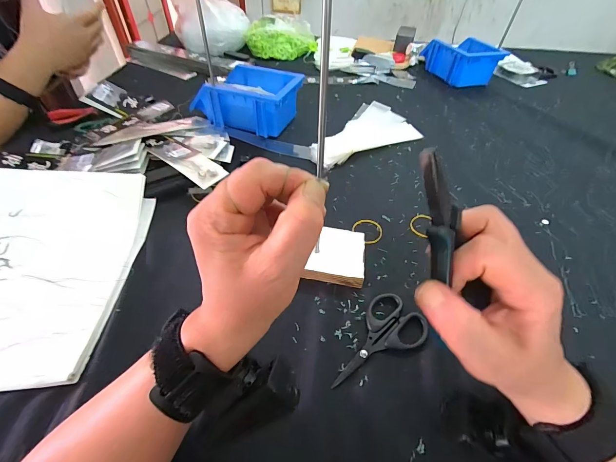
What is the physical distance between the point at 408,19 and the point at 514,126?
4.574ft

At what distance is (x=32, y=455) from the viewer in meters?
0.172

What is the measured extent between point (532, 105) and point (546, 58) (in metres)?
0.346

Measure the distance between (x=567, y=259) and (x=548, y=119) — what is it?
44.5 centimetres

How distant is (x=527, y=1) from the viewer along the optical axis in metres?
1.647

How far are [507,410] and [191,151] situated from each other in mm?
470

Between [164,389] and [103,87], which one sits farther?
[103,87]

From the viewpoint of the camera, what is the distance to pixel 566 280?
0.341m

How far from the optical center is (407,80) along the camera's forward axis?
2.473 ft

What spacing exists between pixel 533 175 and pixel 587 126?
0.983ft

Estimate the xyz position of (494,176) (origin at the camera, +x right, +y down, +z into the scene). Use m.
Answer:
(0.316, -0.092, 0.491)

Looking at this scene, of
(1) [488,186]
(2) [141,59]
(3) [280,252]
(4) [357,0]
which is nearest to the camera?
(3) [280,252]

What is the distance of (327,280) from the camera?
1.065 feet

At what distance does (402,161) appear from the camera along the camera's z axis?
50.3 centimetres

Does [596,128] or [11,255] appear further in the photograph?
[596,128]

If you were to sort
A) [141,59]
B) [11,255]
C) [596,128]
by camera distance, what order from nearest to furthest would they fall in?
[11,255]
[596,128]
[141,59]

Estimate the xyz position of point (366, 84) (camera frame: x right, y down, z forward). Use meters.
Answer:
(0.151, -0.377, 0.742)

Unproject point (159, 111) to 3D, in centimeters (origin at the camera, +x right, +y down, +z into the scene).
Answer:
(-24.1, -19.3, 46.9)

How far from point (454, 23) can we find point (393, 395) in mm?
2055

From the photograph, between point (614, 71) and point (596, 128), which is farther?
point (614, 71)

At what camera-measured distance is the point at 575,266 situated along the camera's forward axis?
0.357 metres

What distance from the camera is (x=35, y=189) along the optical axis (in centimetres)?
37.0

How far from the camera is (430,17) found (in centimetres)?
161.6
